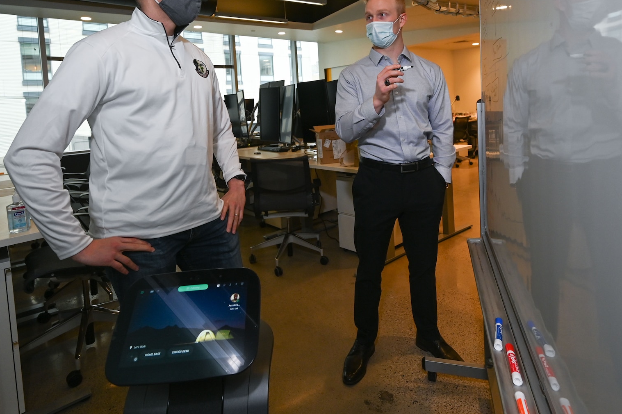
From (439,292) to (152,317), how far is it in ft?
8.21

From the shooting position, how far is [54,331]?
2.36m

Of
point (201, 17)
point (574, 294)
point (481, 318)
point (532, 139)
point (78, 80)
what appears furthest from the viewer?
point (201, 17)

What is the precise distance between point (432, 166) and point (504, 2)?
2.95 ft

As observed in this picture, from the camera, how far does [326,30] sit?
9.24 metres

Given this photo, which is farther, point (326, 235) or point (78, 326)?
point (326, 235)

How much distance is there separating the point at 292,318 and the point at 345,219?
1235 millimetres

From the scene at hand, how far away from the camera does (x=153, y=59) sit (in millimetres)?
1206

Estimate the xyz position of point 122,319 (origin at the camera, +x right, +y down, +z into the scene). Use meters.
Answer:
(-0.32, 0.19, 0.73)

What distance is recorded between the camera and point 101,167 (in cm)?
120

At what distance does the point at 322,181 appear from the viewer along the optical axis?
15.2 ft

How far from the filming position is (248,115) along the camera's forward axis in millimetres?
6079

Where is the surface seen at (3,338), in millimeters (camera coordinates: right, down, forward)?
(-1277, 543, 1823)

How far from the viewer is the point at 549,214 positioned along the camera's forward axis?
77cm

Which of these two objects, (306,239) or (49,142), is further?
(306,239)

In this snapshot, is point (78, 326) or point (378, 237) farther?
point (78, 326)

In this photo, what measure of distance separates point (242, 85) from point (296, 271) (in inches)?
285

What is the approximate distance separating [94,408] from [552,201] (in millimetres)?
2141

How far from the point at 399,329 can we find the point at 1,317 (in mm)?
1943

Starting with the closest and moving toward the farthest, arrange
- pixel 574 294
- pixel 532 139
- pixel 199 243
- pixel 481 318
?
pixel 574 294 < pixel 532 139 < pixel 199 243 < pixel 481 318

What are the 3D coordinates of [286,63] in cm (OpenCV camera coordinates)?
(-61, -367, 1057)

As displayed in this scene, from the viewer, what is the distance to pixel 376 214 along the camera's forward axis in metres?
1.94

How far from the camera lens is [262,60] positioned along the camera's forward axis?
32.7 feet
